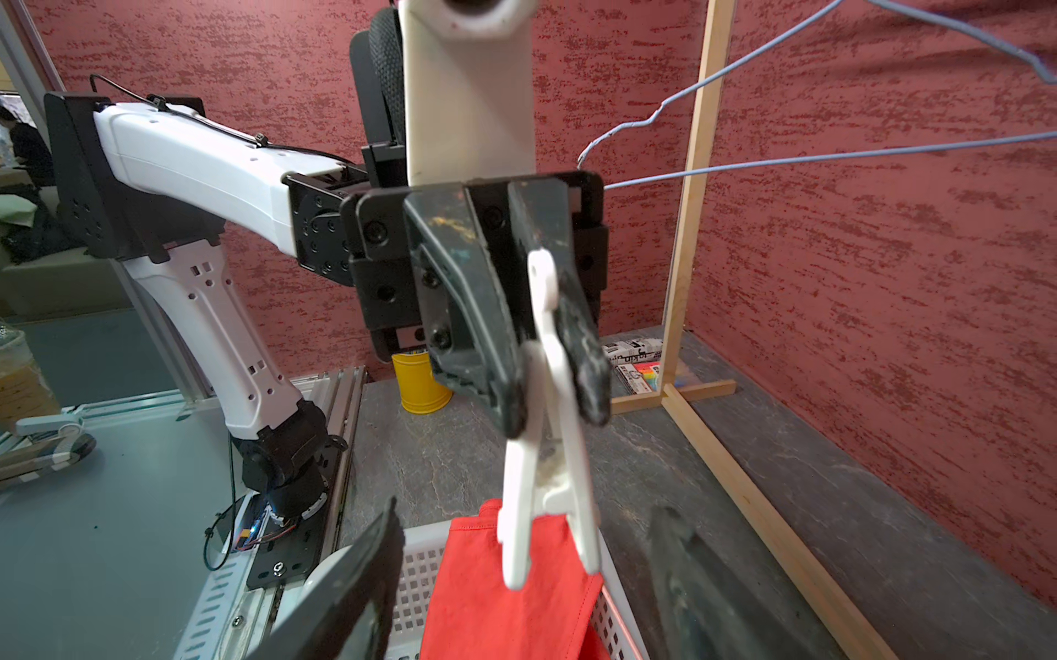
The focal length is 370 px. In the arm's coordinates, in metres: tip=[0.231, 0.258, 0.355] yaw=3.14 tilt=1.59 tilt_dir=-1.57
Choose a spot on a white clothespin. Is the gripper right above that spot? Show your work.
White clothespin: at (546, 366)
Where the gripper would land: (524, 534)
Offset right in the image ≈ 0.005 m
Offset up in the image ≈ 0.006 m
Image right, in the arm's axes = (cos(yaw), sin(yaw)) = (cos(3.14), sin(3.14)) = (-1.000, 0.002)
Image up, in the arm's axes = (-sin(yaw), cos(yaw)) = (-0.002, -1.000)
Move = offset right × image right + offset up × image up = 0.005 × (-1.000, 0.002) + 0.006 × (-0.002, -1.000) = (-0.005, -0.006) m
Target = tip + move = (0.231, 0.258) + (-0.005, -0.006) = (0.226, 0.252) m
Distance to move = √((-0.005)² + (-0.006)²) = 0.008 m
Lined up (within 0.02 m)? 0.008 < 0.02, so yes
